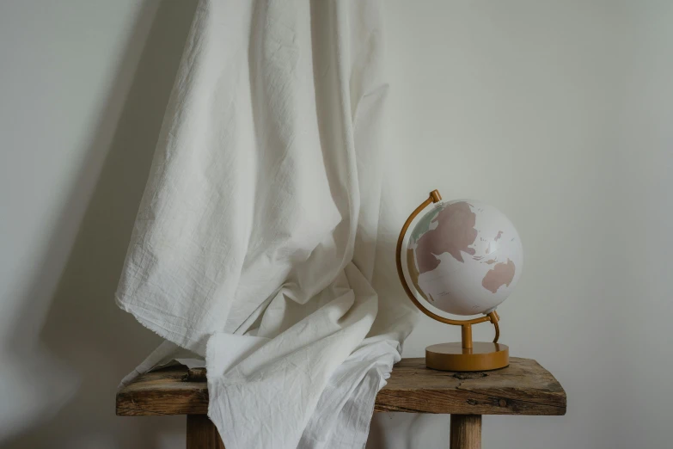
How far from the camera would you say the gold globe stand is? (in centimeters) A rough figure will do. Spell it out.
One hundred thirty-eight centimetres
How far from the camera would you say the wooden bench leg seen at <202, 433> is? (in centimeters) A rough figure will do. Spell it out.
One hundred thirty-four centimetres
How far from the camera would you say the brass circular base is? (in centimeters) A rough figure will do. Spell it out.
One hundred thirty-four centimetres
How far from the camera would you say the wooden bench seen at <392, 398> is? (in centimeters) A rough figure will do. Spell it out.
One hundred twenty-four centimetres
